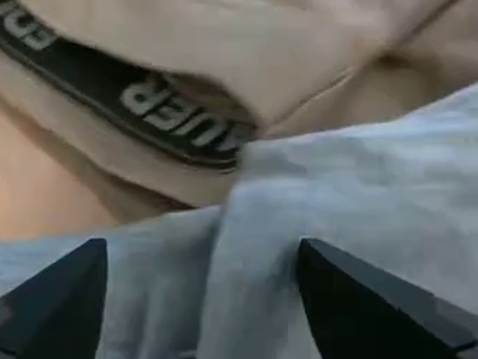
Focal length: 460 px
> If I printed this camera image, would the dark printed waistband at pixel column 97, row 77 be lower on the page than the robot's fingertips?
No
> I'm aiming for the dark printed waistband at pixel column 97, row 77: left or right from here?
Left
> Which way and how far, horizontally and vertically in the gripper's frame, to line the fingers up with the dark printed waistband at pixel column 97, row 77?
Left: 4.3 centimetres / up: 2.9 centimetres
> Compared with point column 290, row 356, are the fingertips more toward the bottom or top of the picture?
Top
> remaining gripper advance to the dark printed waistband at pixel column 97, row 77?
10.9 centimetres
